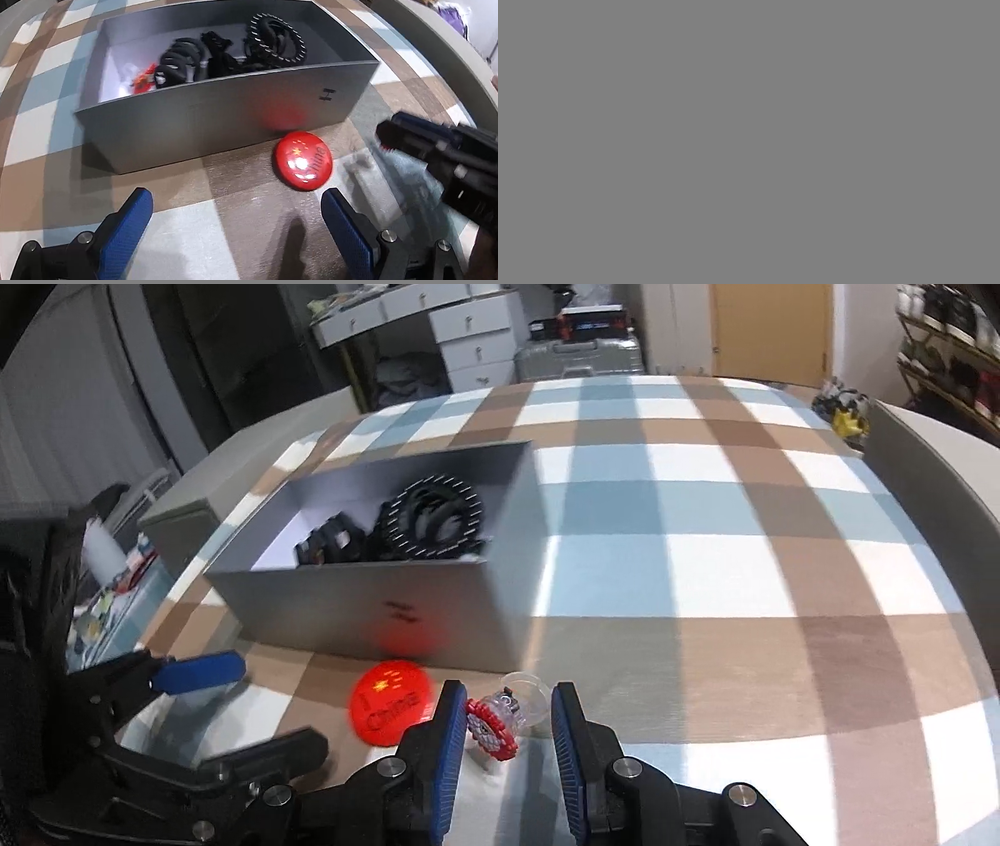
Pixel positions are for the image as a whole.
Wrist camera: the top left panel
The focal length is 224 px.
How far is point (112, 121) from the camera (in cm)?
9.6
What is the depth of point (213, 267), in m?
0.107
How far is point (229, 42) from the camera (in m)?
0.161
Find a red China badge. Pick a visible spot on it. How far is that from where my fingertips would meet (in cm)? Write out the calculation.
Where the fingertips would meet: at (236, 189), depth: about 13.1 cm
Red China badge: at (304, 160), depth: about 14.2 cm
Ahead = object depth - fingertip depth = 14.2 - 13.1 = 1.1 cm
Right of the fingertips: about 4.5 cm
Down from the fingertips: about -1.5 cm
Total distance = sqrt(ahead^2 + right^2 + down^2) = sqrt(1.1^2 + 4.5^2 + (-1.5)^2) = 4.9 cm
